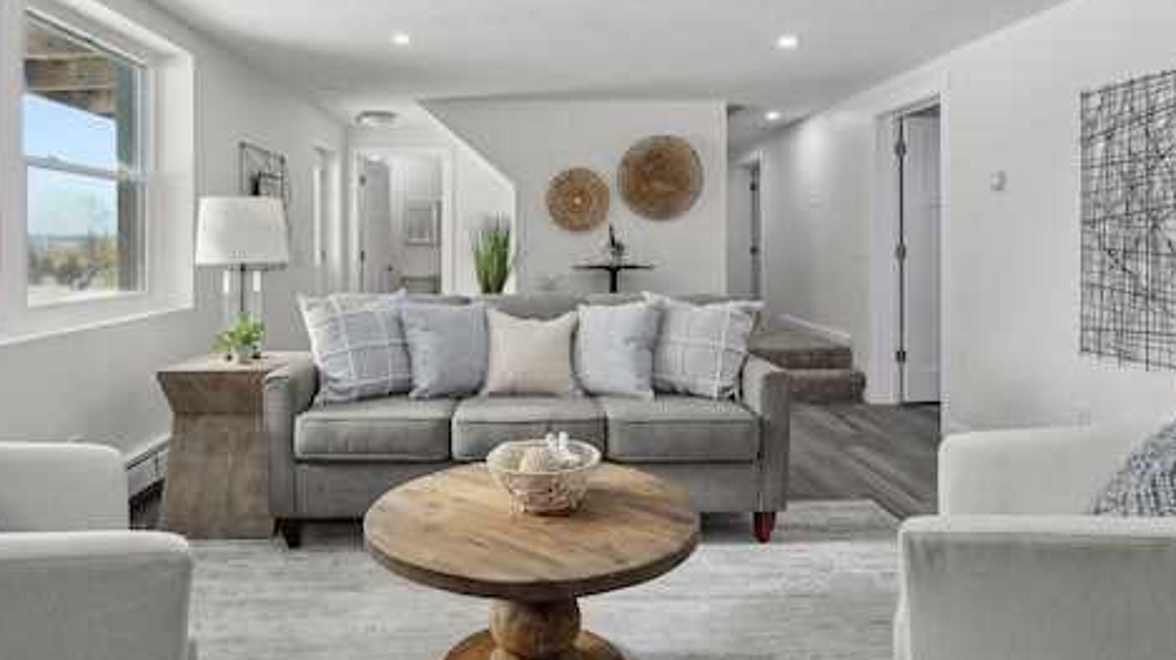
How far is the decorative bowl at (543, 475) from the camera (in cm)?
180.5
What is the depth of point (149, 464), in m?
3.324
